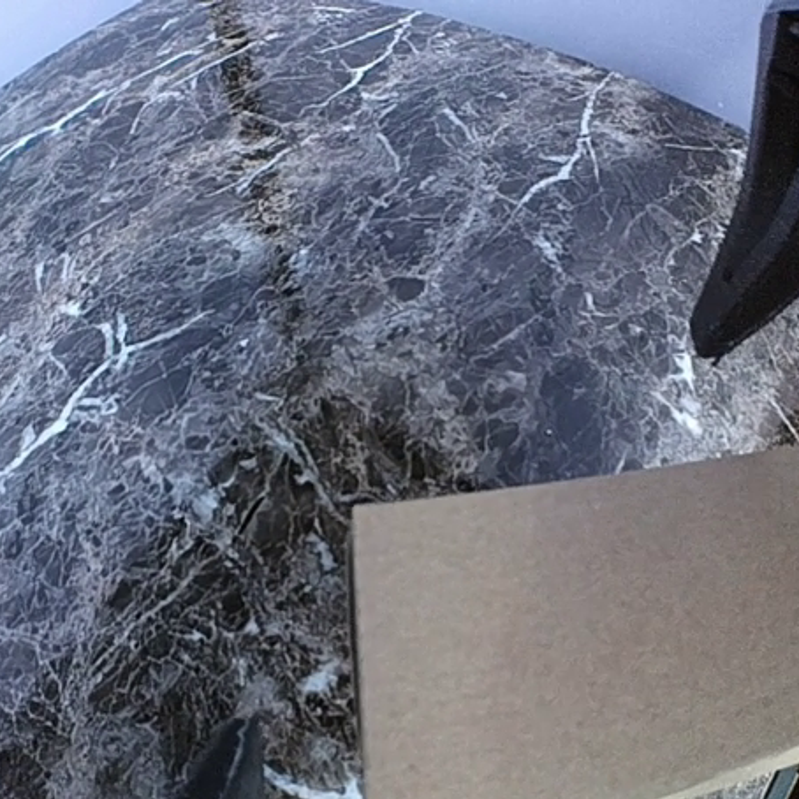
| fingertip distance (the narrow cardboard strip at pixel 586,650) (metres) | 0.04 |
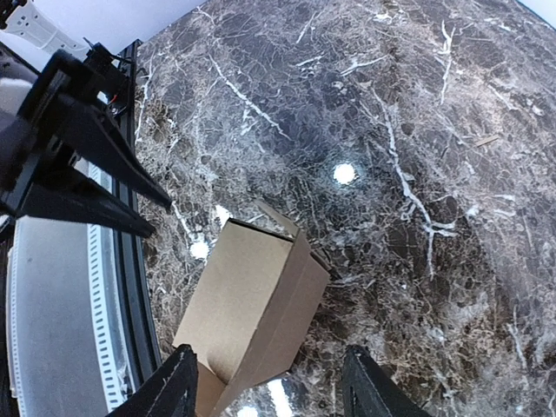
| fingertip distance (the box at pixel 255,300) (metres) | 0.09 |
